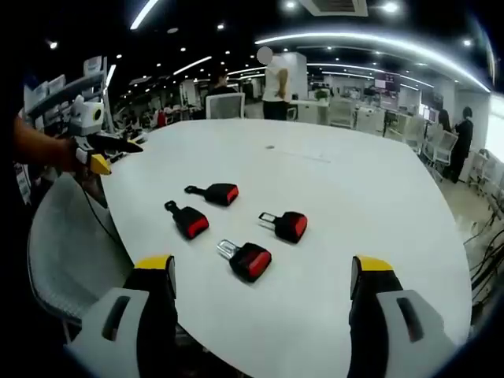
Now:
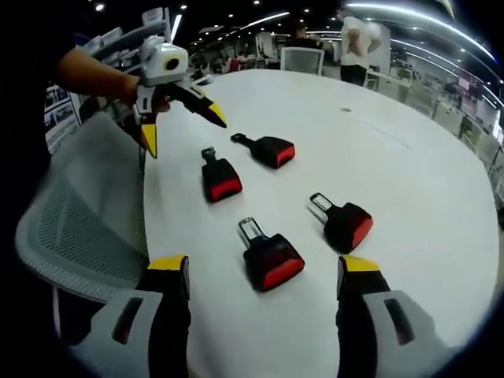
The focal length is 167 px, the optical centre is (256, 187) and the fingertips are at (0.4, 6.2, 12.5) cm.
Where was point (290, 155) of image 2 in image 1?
[236, 193]
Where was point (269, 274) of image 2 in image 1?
[251, 267]
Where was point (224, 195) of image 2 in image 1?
[197, 232]
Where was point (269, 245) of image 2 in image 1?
[243, 250]
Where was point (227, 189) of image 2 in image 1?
[199, 226]
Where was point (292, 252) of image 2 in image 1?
[260, 249]
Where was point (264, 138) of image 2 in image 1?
[212, 186]
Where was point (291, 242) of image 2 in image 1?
[257, 244]
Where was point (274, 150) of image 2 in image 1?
[223, 192]
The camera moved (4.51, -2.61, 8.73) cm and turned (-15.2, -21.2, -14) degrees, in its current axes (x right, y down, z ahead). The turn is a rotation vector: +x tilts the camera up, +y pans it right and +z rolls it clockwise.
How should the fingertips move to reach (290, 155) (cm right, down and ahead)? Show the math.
In image 1: (236, 193)
Lens distortion: too large to triangulate
Estimated depth ~ 28.9 cm
Right of the camera ~ 6.1 cm
Down from the camera ~ -5.8 cm
From the fingertips = (right, down, depth) - fingertips = (6.1, -5.8, 28.9) - (0.4, 6.2, 12.5) = (5.7, -12.0, 16.4) cm
Is that point where the fingertips would close? no
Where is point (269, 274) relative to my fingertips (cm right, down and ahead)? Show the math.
In image 1: (251, 267)
Lens distortion: small
Corrected for the turn = (251, 267) rotated by (15.2, 21.2, 14) degrees = (299, 224)
Parallax in y = 224 - 274 = -50 px
Pixels from centre = 224 - 187 = 37 px
Depth = (focal length * move down - pixels from centre * move ahead) / parallax = (167 * (-2.61) - 37 * 8.73) / (-50) = (-435.87 - 323.01) / (-50) = -758.88 / (-50) = 15.2 cm
Right of the camera ~ 1.3 cm
Down from the camera ~ 8.7 cm
From the fingertips = (right, down, depth) - fingertips = (1.3, 8.7, 15.2) - (0.4, 6.2, 12.5) = (0.9, 2.5, 2.7) cm
Is that point where the fingertips would close? no
